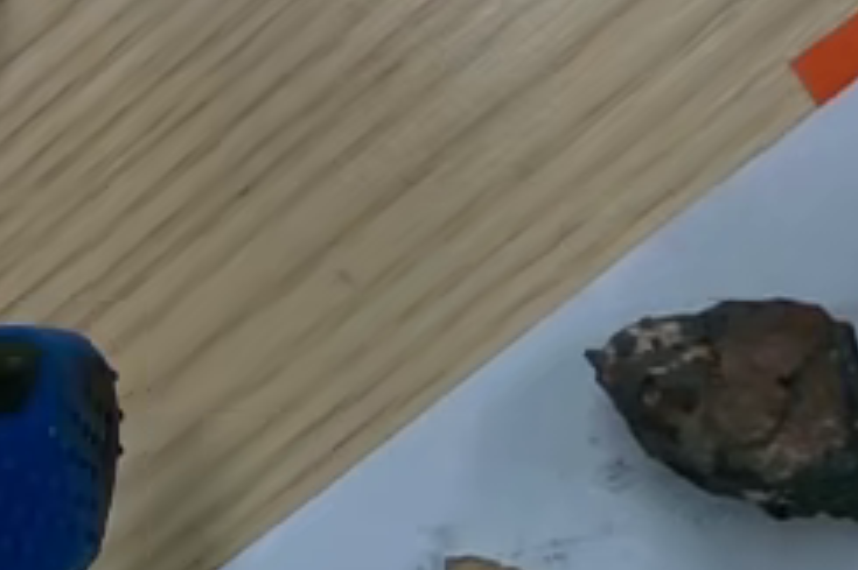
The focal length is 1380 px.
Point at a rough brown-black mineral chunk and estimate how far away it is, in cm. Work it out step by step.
Pixel: (754, 400)
Opposite edges: (703, 312), (809, 517)
Size in pixels = √((809 − 703)² + (517 − 312)²) = 231 px
Real size ≈ 2.0 cm
Depth = focal length × real size ÷ size in pixels = 1380 × 2.0 ÷ 231 = 11.9 cm
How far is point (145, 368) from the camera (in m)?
0.137
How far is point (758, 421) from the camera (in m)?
0.112
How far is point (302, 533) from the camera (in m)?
0.136
